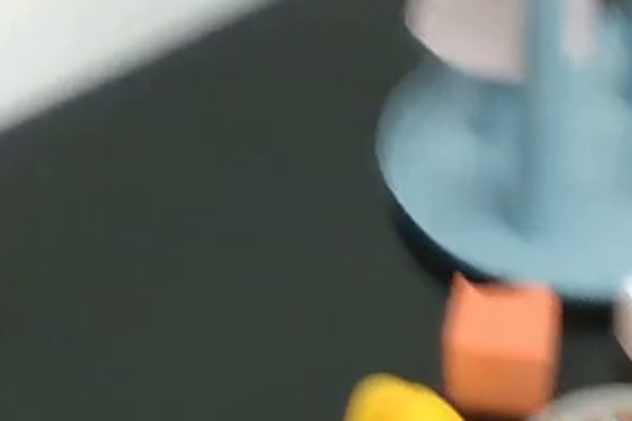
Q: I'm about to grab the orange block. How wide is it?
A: 46mm
